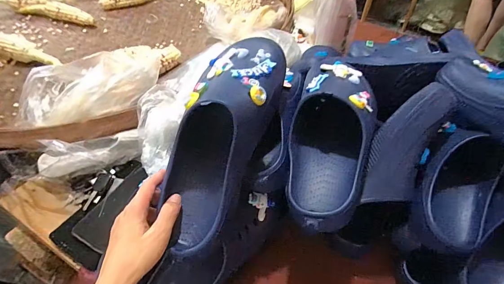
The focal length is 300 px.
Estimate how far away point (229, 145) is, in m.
0.332
